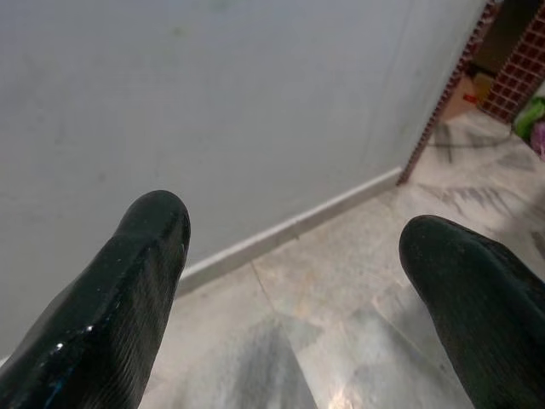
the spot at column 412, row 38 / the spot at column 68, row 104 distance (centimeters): 75.1
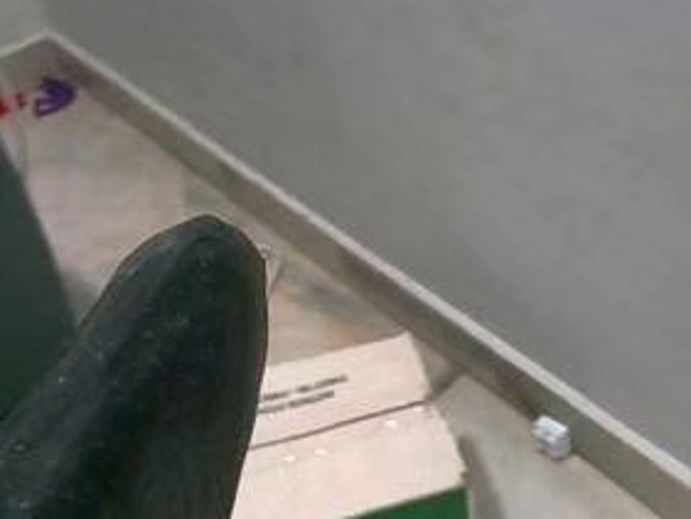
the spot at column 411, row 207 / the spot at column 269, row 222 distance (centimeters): 35.6
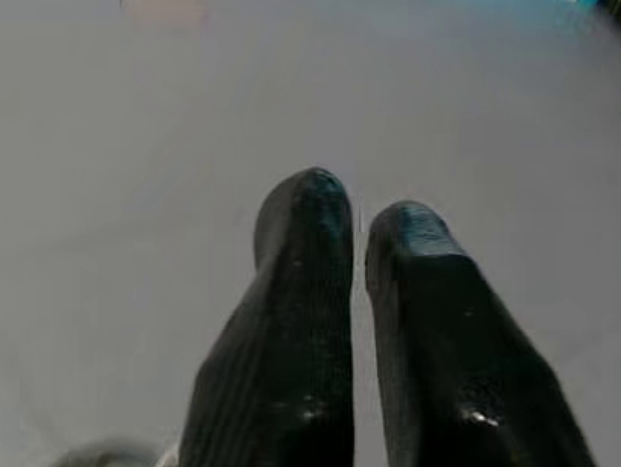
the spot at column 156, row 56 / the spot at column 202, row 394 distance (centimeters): 27.6
